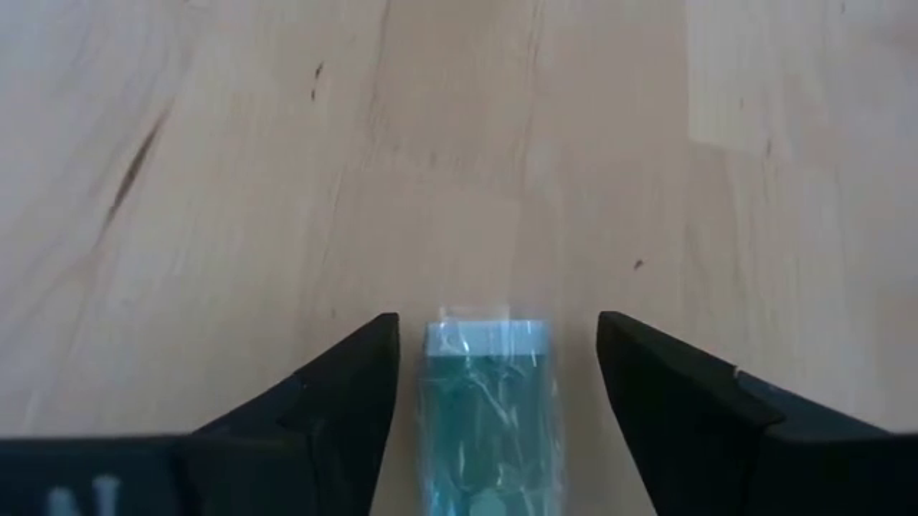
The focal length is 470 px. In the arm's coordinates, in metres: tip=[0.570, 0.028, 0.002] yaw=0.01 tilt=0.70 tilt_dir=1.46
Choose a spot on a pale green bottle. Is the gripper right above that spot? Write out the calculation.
Pale green bottle: pixel (488, 409)
Where the gripper would land: (500, 339)
Gap right in the image ≈ -0.003 m
Gap up in the image ≈ -0.016 m
Image right, in the arm's axes = (cos(yaw), sin(yaw)) = (cos(0.01), sin(0.01)) = (1.000, 0.010)
Image up, in the arm's axes = (-sin(yaw), cos(yaw)) = (-0.010, 1.000)
Move = gap right × image right + gap up × image up = -0.003 × (1.000, 0.010) + (-0.016) × (-0.010, 1.000) = (-0.003, -0.016) m
New position = tip + move = (0.570, 0.028) + (-0.003, -0.016) = (0.567, 0.012) m
Distance to move = √((-0.003)² + (-0.016)²) = 0.016 m
Lined up (within 0.02 m)? 0.016 < 0.02, so yes
